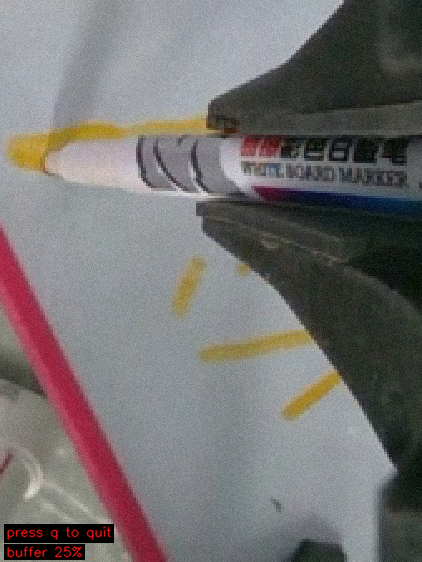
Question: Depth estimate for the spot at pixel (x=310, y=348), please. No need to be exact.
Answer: 9 inches.

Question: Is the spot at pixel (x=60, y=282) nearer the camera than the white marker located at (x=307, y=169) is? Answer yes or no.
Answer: No.

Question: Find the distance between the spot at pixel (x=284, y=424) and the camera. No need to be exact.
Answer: 9 inches.

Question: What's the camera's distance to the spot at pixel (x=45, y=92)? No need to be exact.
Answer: 7 inches.

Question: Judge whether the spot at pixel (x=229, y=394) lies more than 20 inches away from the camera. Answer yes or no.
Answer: No.

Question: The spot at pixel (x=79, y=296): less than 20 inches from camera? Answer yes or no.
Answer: Yes.

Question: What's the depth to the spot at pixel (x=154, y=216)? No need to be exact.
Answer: 8 inches.

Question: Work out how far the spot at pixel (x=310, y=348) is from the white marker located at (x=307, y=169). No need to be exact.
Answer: 4 inches.

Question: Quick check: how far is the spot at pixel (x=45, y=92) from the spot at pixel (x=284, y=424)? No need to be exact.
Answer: 4 inches.

